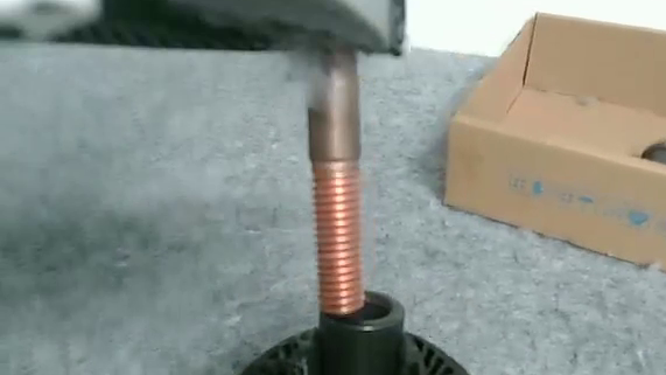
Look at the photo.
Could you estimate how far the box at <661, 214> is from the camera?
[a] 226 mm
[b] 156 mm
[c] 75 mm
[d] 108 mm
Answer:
[a] 226 mm
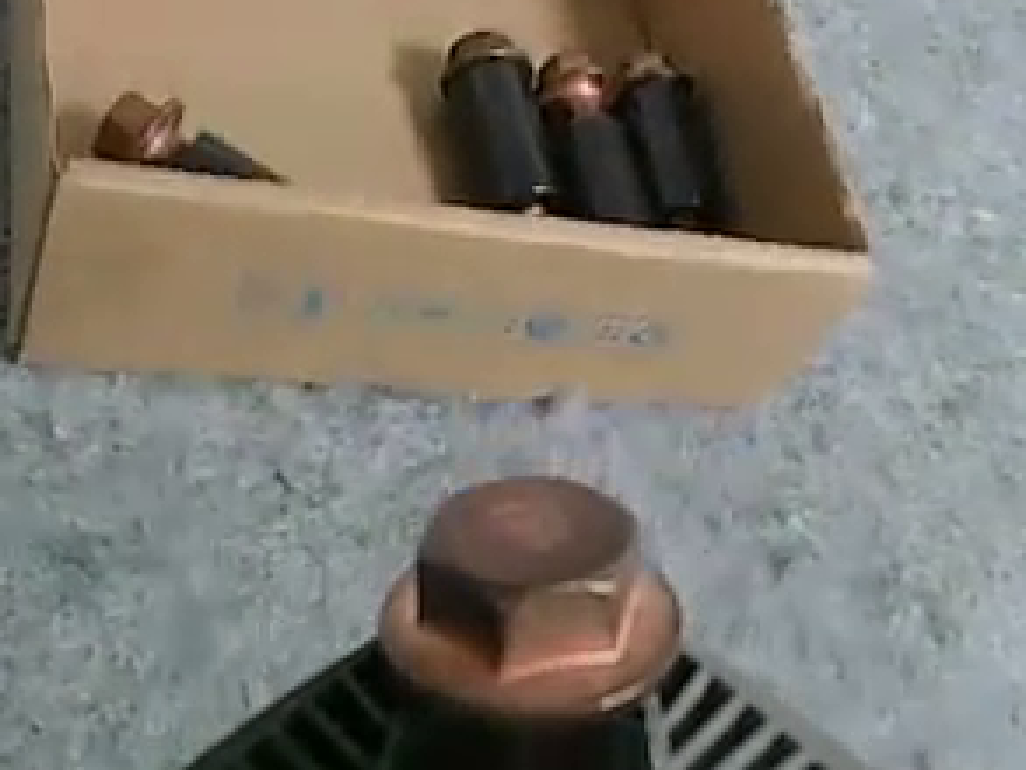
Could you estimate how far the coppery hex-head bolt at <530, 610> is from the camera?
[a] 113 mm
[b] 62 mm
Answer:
[a] 113 mm
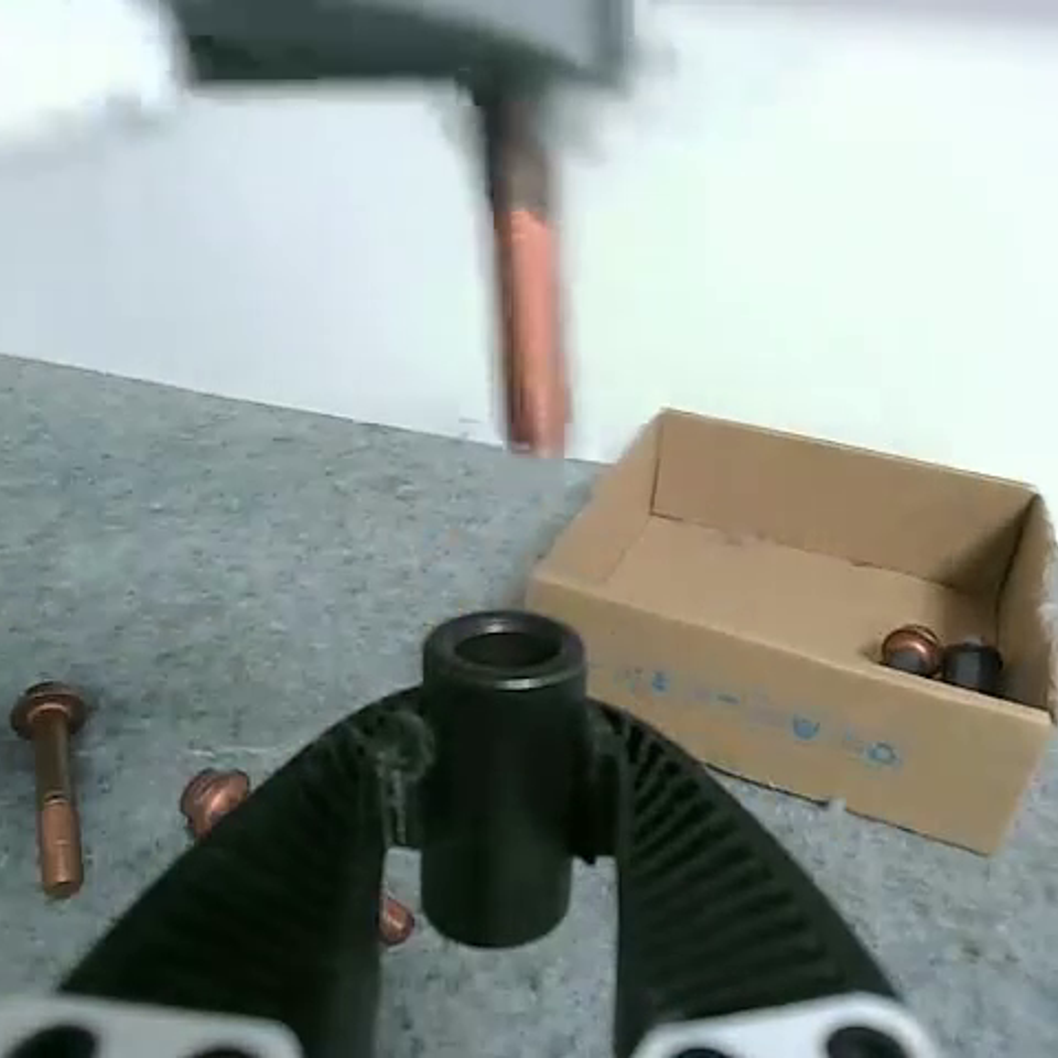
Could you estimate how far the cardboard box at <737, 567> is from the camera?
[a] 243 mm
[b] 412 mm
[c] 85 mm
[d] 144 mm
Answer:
[b] 412 mm
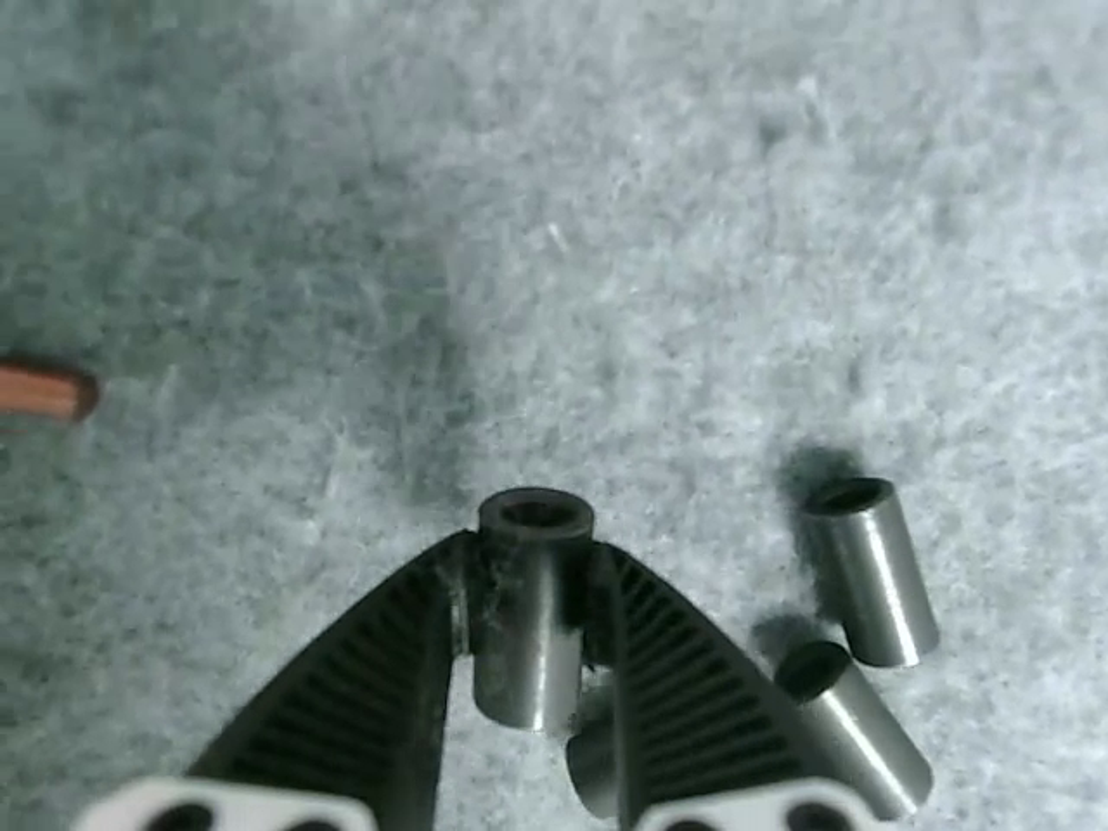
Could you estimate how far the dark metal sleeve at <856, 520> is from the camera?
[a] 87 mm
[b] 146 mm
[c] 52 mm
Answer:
[b] 146 mm
